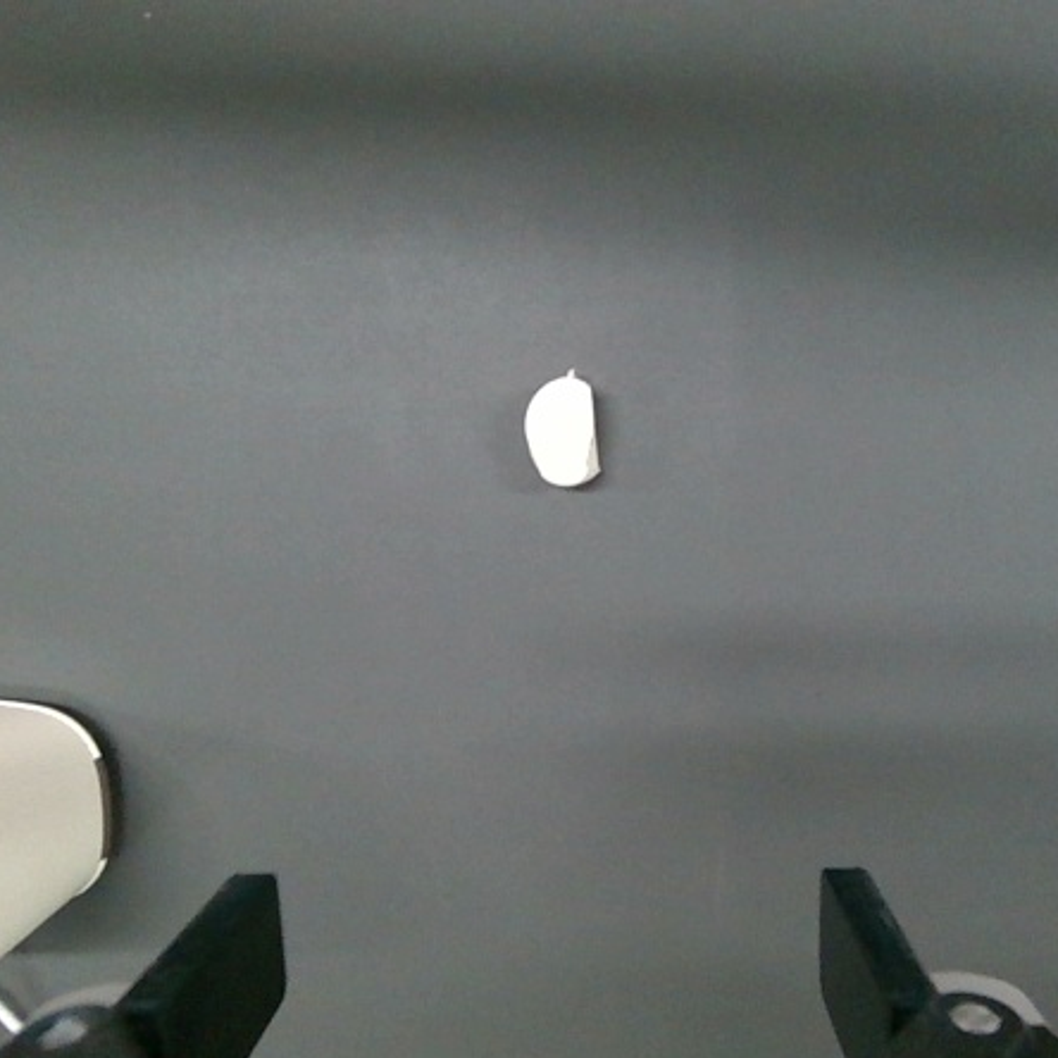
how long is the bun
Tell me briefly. Best guess, 66mm.
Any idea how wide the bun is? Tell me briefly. I'd estimate 42mm.
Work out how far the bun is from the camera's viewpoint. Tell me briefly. The bun sits about 546mm away.
